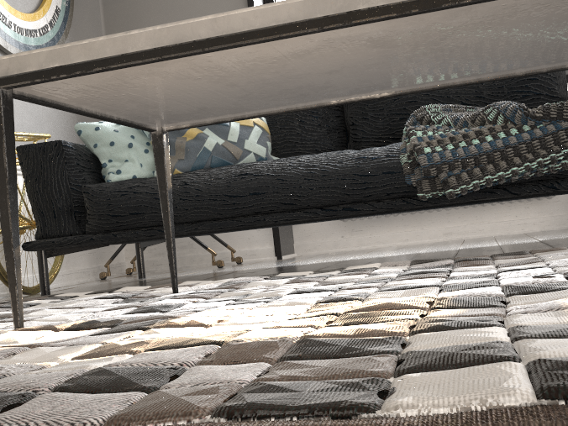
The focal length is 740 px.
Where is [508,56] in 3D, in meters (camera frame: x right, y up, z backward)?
(0.47, 0.33, -1.56)

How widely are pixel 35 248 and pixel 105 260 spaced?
154cm

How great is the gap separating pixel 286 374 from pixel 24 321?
1.03m

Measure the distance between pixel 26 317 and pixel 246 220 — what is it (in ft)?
3.33

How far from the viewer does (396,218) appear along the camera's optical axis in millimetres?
4342

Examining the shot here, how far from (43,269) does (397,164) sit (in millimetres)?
1354

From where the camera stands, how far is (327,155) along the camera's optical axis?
2.55 metres

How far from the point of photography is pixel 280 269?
301 centimetres

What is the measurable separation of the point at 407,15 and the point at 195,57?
37 centimetres

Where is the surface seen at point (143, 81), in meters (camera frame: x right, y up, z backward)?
(-0.27, 0.25, -1.40)

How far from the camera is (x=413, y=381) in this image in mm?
548

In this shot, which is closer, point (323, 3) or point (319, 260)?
point (323, 3)

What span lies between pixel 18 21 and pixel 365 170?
6.94ft

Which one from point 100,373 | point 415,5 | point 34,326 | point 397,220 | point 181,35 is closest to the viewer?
point 100,373

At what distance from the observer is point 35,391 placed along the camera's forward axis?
669 mm

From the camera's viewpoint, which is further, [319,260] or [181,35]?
[319,260]

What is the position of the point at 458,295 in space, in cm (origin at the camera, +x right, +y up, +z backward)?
(25, -12, -109)

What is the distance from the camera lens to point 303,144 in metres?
3.03

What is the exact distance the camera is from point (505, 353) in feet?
1.93

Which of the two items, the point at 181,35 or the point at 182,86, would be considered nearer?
the point at 181,35

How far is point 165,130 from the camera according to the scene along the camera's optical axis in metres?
1.98

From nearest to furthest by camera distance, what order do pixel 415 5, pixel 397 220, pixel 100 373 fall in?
pixel 100 373 < pixel 415 5 < pixel 397 220

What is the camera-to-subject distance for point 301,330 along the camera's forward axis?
0.87 metres
